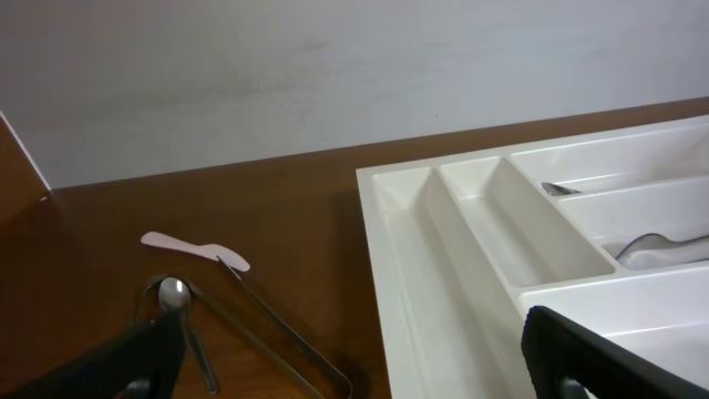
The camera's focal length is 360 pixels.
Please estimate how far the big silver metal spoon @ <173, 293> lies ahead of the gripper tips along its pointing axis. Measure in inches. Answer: 7.8 in
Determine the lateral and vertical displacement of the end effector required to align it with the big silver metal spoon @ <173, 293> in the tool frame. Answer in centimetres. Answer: 17.5 cm left, 15.8 cm down
